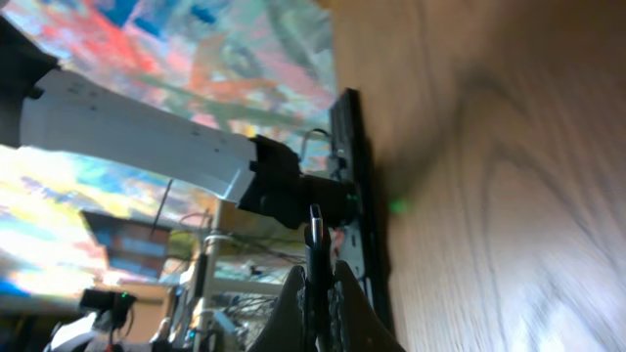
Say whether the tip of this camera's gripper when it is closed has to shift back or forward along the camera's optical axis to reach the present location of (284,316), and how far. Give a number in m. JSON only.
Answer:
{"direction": "back", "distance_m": 0.028}

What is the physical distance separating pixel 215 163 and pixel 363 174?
198 millimetres

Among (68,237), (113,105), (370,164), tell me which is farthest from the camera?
(68,237)

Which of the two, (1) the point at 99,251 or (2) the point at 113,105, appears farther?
(1) the point at 99,251

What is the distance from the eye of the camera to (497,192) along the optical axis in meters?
0.257

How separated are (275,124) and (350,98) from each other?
0.689m

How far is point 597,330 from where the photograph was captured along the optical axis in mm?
182

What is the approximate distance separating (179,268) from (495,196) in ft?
8.070

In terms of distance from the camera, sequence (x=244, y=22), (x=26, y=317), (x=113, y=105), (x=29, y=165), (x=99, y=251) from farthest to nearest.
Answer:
(x=26, y=317), (x=99, y=251), (x=29, y=165), (x=244, y=22), (x=113, y=105)

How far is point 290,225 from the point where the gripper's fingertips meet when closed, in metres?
0.271

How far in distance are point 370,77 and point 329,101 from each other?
1.851ft

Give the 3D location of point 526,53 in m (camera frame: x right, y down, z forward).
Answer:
(0.179, -0.100, 0.260)

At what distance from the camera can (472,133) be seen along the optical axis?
0.959 feet

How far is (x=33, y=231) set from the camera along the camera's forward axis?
2.184 m

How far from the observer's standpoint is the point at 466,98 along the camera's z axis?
0.309 meters

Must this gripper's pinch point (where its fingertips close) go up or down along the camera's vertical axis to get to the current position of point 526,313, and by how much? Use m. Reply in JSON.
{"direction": "down", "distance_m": 0.062}

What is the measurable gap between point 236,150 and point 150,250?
2.039m

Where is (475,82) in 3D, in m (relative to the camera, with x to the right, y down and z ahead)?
(0.158, -0.088, 0.301)

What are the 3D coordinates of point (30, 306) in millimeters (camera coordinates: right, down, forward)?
(-3488, 1653, 3933)

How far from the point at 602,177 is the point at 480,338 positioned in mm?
143

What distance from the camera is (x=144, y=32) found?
2.770 ft

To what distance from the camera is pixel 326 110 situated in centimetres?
109.3

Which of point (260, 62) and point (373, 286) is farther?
point (260, 62)

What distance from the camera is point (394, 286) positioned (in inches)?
13.61

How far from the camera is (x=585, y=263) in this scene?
19.3 centimetres

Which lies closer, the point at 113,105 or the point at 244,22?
the point at 113,105

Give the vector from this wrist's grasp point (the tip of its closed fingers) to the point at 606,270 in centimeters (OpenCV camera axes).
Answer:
(17.4, 2.1, 8.9)
